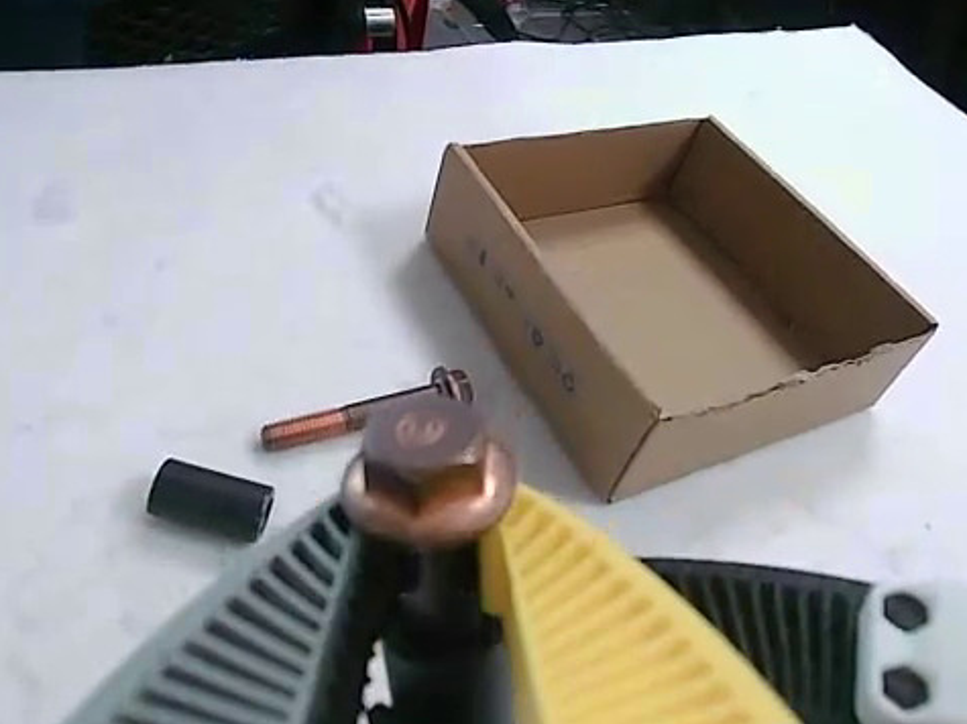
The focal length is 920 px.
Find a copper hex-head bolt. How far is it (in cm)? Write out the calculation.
Pixel: (430, 480)
Endpoints: (363, 450), (511, 500)
Span in the image = √((511 − 363)² + (500 − 450)²) = 156 px
Actual span ≈ 1.8 cm
Depth = focal length × actual span ÷ span in the image = 920 × 1.8 ÷ 156 = 10.6 cm
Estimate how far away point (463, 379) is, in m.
0.338
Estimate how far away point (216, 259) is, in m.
0.376
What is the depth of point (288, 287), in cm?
37.3
